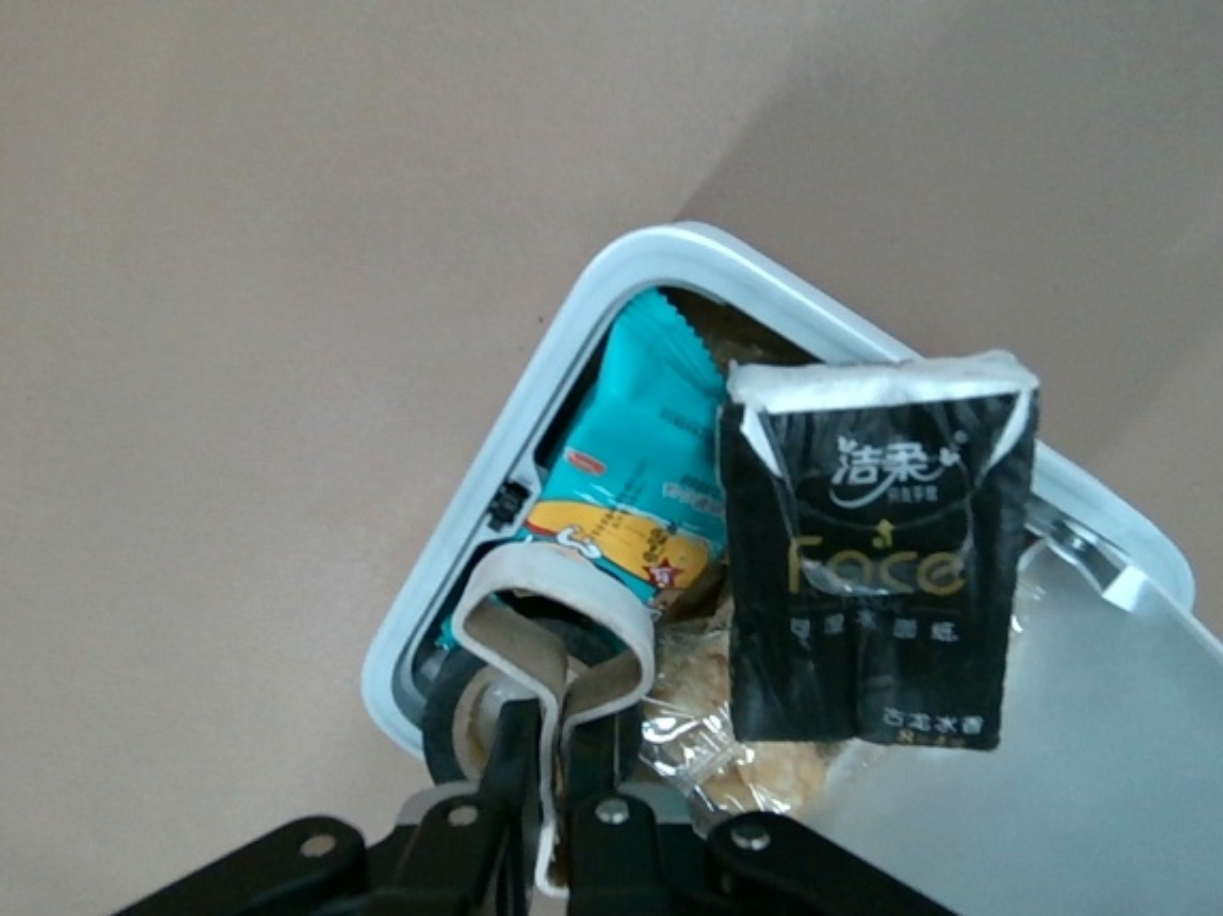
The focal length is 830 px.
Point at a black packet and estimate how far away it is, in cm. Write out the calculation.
Position in the image: (881, 550)
Edge pixels: (730, 541), (1019, 553)
Span in the image = √((1019 - 730)² + (553 - 541)²) = 289 px
Physical span ≈ 5.0 cm
Depth = focal length × physical span / span in the image = 830 × 5.0 / 289 = 14.4 cm
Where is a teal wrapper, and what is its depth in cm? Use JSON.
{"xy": [621, 465], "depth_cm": 17.3}
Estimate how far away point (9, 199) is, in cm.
30.3
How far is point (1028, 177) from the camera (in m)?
0.252
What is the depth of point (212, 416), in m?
0.316
